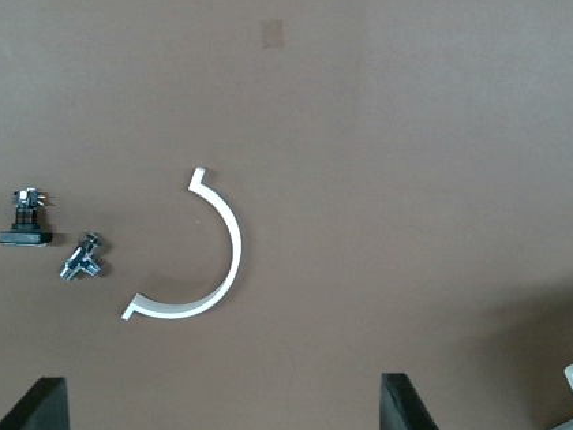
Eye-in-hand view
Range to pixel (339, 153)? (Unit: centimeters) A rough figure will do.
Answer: Along the camera's viewing axis, pixel (339, 153) is 59 cm out.
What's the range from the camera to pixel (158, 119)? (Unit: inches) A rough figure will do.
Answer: From the viewpoint of this photo, pixel (158, 119) is 23 in away.
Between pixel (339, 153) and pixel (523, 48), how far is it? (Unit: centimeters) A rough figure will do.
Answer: Straight-line distance, pixel (523, 48) to pixel (339, 153): 23 cm.
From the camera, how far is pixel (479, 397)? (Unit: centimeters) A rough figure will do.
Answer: The distance from the camera to pixel (479, 397) is 65 cm.
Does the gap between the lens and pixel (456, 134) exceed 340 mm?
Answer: Yes.
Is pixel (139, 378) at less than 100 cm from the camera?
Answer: Yes.
